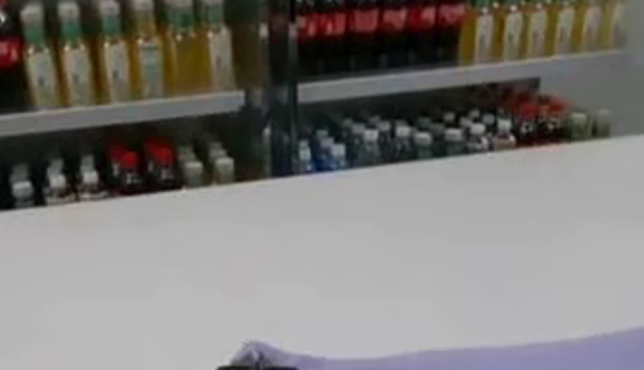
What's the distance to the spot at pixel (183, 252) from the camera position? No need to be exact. 43 centimetres
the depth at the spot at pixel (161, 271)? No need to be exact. 41 centimetres
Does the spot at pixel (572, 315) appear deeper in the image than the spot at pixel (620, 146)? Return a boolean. false
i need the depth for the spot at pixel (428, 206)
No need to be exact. 52 centimetres
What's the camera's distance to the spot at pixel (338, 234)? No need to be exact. 47 centimetres
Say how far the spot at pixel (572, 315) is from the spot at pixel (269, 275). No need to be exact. 18 centimetres
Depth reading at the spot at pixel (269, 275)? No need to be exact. 41 centimetres
